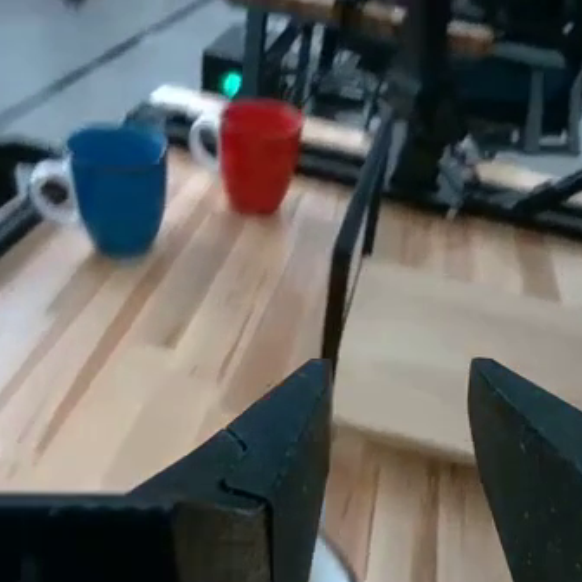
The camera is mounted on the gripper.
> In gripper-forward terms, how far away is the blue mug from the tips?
37.5 cm.
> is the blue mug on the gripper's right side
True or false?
False.
